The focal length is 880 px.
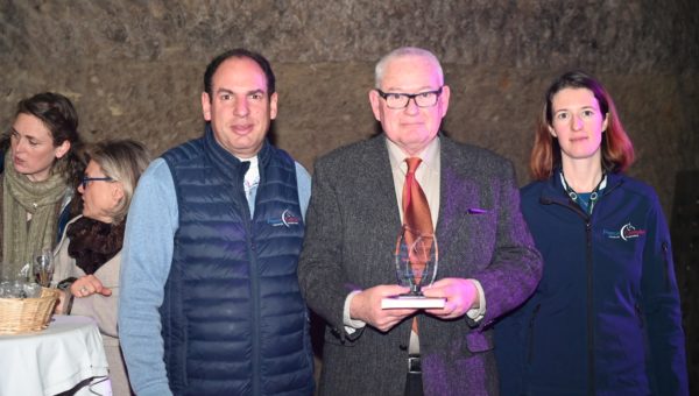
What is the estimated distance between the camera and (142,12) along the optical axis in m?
4.91

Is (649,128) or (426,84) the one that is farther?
(649,128)

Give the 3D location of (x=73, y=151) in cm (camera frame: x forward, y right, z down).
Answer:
(428, -134, -22)

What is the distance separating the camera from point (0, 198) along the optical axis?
13.8 ft

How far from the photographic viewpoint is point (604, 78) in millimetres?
5617

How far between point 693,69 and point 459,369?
4008 millimetres

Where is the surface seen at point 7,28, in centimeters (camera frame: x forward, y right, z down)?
(481, -187, -93)

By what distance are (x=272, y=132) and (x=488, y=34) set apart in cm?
146

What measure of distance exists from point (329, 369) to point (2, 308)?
1.29 meters

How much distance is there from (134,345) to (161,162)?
60 cm

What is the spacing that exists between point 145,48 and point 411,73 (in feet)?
8.46

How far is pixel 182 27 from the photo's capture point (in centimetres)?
498

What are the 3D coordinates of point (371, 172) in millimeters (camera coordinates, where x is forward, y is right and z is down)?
(2885, 71, -82)

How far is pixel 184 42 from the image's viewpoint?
5.00 meters

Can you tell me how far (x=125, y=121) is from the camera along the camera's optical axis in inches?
195

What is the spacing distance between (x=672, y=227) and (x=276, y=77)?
2766 mm

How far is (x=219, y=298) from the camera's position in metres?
2.83

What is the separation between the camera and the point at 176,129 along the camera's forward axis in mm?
5000

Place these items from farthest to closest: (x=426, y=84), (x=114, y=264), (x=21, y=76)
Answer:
(x=21, y=76), (x=114, y=264), (x=426, y=84)

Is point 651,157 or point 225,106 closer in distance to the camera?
point 225,106

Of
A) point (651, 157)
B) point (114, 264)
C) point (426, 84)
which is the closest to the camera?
point (426, 84)

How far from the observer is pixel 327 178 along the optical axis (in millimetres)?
2914

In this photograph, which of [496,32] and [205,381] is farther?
[496,32]
